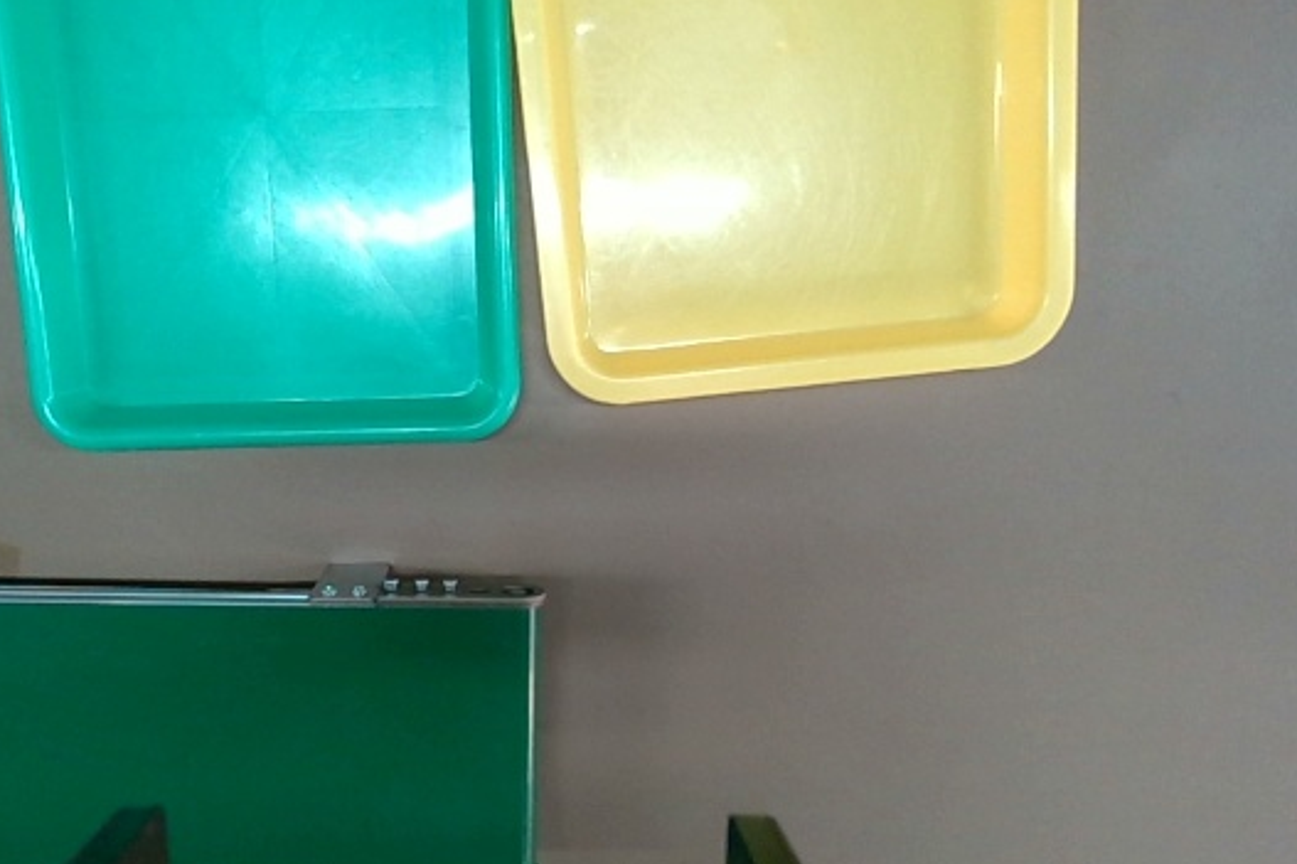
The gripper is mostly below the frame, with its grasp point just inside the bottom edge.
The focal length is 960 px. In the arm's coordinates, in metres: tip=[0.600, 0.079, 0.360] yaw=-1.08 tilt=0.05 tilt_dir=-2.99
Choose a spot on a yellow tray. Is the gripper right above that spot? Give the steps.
Yellow tray: pixel (798, 104)
Where the gripper would land: (502, 492)
Gap right in the picture ≈ 0.154 m
Gap up in the picture ≈ 0.199 m
Picture right, in the arm's axes = (cos(yaw), sin(yaw)) = (cos(-1.08), sin(-1.08)) = (0.471, -0.882)
Picture up, in the arm's axes = (-sin(yaw), cos(yaw)) = (0.882, 0.471)
Move = gap right * picture right + gap up * picture up = 0.154 * (0.471, -0.882) + 0.199 * (0.882, 0.471) = (0.248, -0.042) m
New position = tip + move = (0.600, 0.079) + (0.248, -0.042) = (0.848, 0.037) m
Distance to move = sqrt(0.248^2 + (-0.042)^2) = 0.252 m
Lined up (within 0.02 m)? 0.252 >= 0.02, so no
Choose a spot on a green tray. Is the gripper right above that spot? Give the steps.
Green tray: pixel (257, 87)
Where the gripper would land: (502, 492)
Gap right in the picture ≈ -0.121 m
Gap up in the picture ≈ 0.212 m
Picture right, in the arm's axes = (cos(yaw), sin(yaw)) = (cos(-1.08), sin(-1.08)) = (0.471, -0.882)
Picture up, in the arm's axes = (-sin(yaw), cos(yaw)) = (0.882, 0.471)
Move = gap right * picture right + gap up * picture up = -0.121 * (0.471, -0.882) + 0.212 * (0.882, 0.471) = (0.130, 0.207) m
New position = tip + move = (0.600, 0.079) + (0.130, 0.207) = (0.730, 0.286) m
Distance to move = sqrt(0.130^2 + 0.207^2) = 0.244 m
Lined up (within 0.02 m)? 0.244 >= 0.02, so no
